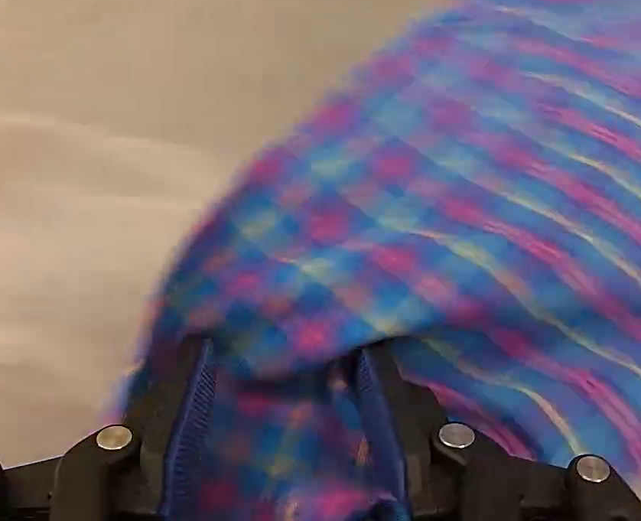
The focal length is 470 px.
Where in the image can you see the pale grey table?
[41,183]

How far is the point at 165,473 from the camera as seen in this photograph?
0.069 m

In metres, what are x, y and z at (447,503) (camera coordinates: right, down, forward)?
(0.021, 0.038, 0.065)

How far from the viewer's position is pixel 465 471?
68 mm

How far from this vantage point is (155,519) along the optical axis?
0.202 ft

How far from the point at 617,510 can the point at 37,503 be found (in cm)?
9.5

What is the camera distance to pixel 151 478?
0.067m

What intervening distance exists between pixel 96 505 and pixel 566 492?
2.97 inches

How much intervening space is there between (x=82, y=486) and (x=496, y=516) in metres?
0.062

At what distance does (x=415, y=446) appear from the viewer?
0.249 feet

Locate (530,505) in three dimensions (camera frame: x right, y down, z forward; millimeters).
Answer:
(36, 41, 66)

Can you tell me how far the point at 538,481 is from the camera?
70 mm

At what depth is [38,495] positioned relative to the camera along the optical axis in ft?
0.205

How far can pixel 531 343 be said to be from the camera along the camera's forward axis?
10.0cm
